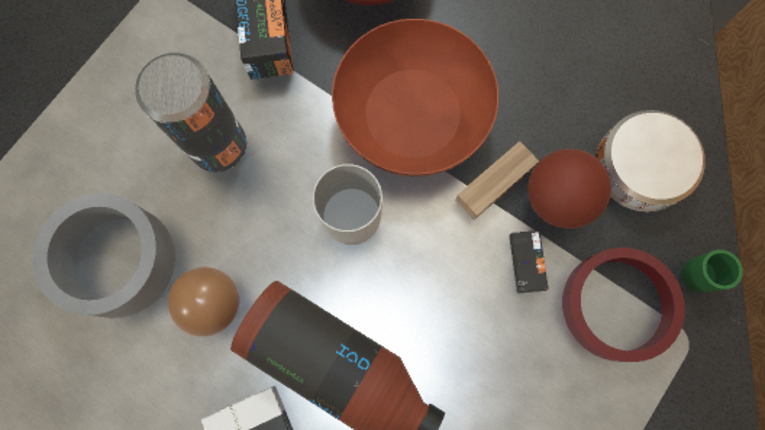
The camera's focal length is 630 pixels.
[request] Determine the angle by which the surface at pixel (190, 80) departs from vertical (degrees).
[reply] 90
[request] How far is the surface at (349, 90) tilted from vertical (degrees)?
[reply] 38
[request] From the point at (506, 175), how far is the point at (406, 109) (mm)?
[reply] 110
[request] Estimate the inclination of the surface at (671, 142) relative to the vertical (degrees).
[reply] 90
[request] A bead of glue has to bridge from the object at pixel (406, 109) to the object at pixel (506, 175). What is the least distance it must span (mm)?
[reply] 21
